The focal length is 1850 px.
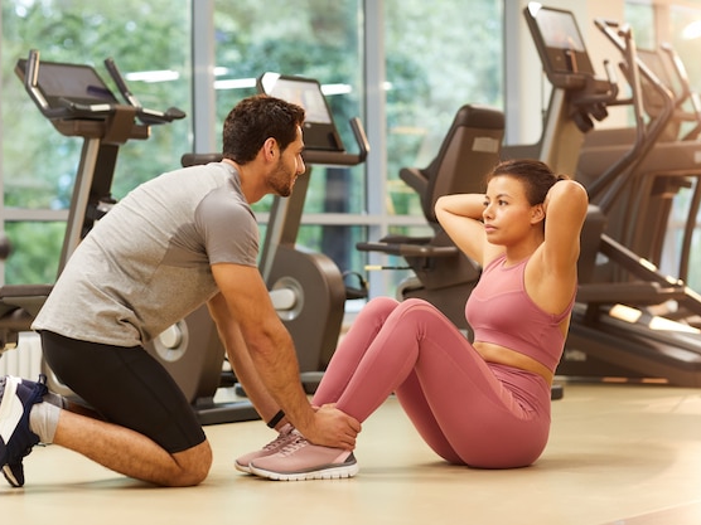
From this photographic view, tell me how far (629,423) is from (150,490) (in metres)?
2.89

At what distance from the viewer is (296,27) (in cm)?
1244

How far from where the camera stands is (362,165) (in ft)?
42.8

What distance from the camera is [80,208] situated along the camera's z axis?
24.8 ft

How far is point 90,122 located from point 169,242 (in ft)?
9.30

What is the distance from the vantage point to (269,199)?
1209 cm

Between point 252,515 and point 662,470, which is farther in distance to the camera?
point 662,470

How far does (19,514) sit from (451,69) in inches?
404

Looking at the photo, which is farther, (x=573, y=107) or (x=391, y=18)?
(x=391, y=18)

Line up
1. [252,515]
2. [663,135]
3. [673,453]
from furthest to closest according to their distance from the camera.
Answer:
1. [663,135]
2. [673,453]
3. [252,515]

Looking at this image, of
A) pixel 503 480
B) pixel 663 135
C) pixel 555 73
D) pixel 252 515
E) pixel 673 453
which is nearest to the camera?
pixel 252 515

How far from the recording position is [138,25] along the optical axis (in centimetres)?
1090

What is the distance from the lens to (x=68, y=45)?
10.4m

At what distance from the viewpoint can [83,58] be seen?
10451mm

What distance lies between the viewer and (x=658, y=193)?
450 inches

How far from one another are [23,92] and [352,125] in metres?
2.06

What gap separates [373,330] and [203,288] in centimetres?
52

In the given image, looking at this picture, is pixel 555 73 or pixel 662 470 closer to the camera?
pixel 662 470

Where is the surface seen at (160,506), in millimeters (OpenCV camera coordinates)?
(-446, 575, 4342)

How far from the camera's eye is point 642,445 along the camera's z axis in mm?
6170

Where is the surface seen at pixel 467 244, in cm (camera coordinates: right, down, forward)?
(35, -5, 557)

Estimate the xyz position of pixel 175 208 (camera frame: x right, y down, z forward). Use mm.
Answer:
(-437, -136, 4622)

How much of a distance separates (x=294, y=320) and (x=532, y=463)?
342 cm
